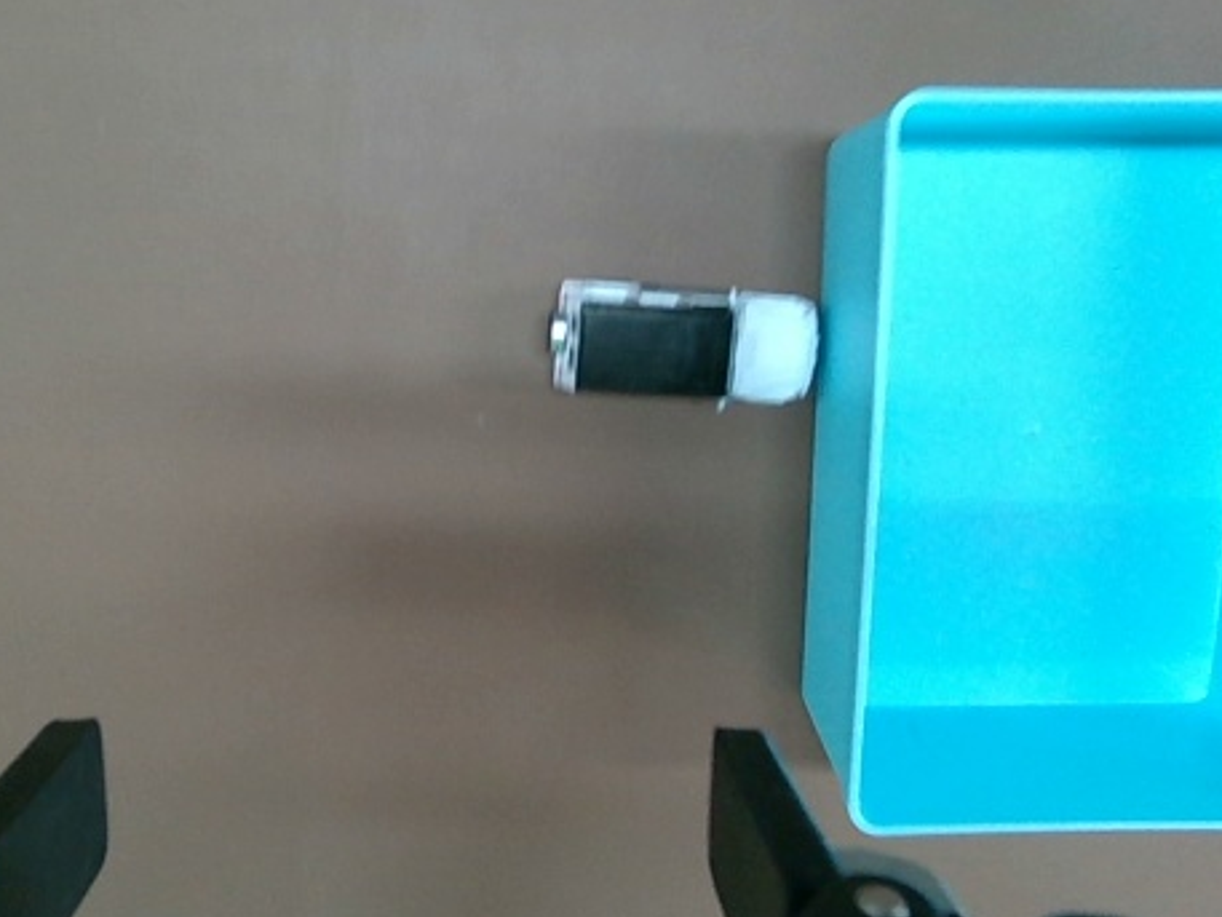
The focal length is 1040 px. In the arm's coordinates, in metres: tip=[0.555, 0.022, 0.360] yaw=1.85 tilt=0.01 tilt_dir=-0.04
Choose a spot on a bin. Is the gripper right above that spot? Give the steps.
Bin: pixel (843, 429)
Where the gripper would land: (460, 403)
Gap right in the picture ≈ 0.176 m
Gap up in the picture ≈ -0.005 m
Picture right, in the arm's axes = (cos(yaw), sin(yaw)) = (cos(1.85), sin(1.85)) = (-0.276, 0.961)
Picture up, in the arm's axes = (-sin(yaw), cos(yaw)) = (-0.961, -0.276)
Move = gap right * picture right + gap up * picture up = 0.176 * (-0.276, 0.961) + (-0.005) * (-0.961, -0.276) = (-0.044, 0.171) m
New position = tip + move = (0.555, 0.022) + (-0.044, 0.171) = (0.511, 0.193) m
Distance to move = sqrt((-0.044)^2 + 0.171^2) = 0.177 m
Lined up (within 0.02 m)? 0.177 >= 0.02, so no
